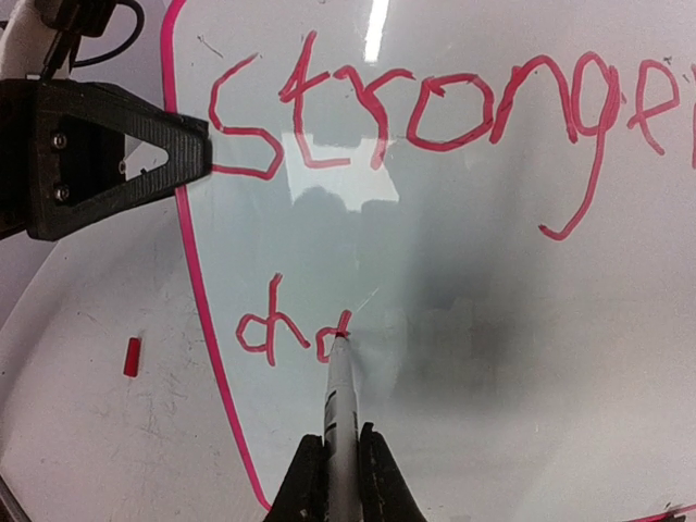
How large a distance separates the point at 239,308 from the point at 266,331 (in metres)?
0.015

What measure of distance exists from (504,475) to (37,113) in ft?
0.887

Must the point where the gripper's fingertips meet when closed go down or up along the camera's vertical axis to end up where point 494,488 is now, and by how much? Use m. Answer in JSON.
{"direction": "down", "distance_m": 0.071}

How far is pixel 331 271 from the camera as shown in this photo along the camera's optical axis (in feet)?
0.456

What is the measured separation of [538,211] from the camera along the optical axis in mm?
115

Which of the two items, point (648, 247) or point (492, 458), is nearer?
point (648, 247)

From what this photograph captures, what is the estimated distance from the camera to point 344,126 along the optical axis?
120mm

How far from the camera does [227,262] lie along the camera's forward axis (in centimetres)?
14.7

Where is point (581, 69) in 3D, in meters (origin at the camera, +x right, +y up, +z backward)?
(0.080, 0.064, -0.095)

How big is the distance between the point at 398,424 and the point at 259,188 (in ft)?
0.391

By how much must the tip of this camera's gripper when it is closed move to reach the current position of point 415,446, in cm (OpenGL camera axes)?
(3.4, -3.8, -6.9)

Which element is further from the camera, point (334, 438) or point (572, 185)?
point (572, 185)

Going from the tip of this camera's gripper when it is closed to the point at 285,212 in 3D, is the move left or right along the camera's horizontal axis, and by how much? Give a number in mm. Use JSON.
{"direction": "left", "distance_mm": 22}

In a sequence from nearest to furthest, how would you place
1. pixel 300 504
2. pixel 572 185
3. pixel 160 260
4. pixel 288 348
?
1. pixel 300 504
2. pixel 572 185
3. pixel 288 348
4. pixel 160 260

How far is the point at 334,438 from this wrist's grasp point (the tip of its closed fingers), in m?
0.009

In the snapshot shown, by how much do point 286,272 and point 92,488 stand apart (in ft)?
1.070

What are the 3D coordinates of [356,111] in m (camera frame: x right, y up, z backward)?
(0.005, 0.050, -0.117)

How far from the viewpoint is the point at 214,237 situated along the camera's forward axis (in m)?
0.145

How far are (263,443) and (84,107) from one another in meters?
0.180

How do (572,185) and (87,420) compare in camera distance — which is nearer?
(572,185)

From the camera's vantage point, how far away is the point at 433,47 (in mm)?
104

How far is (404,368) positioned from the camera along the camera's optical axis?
147mm

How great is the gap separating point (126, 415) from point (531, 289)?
35.6 cm

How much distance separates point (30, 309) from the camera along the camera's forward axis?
1.378 feet

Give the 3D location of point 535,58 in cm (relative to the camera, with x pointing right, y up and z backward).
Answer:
(6.3, 6.6, -9.8)

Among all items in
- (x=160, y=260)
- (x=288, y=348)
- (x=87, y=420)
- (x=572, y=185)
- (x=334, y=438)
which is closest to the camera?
(x=334, y=438)

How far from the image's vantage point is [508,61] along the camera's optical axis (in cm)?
10.1
